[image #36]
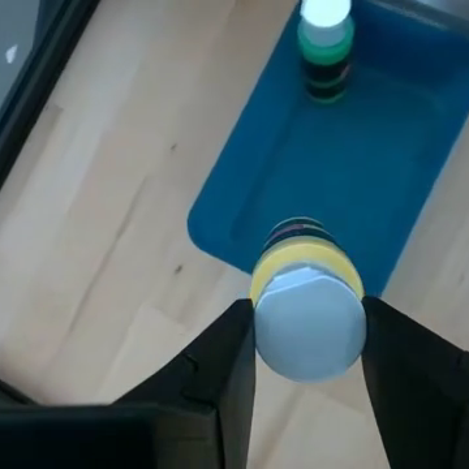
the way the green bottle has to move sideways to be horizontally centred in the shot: left.
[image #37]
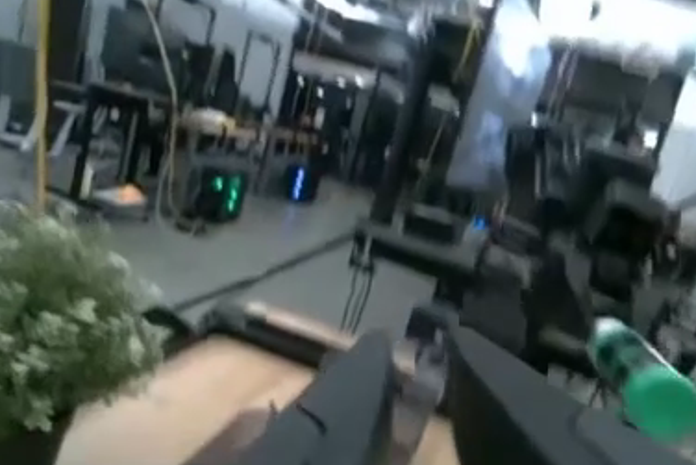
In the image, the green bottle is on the right.
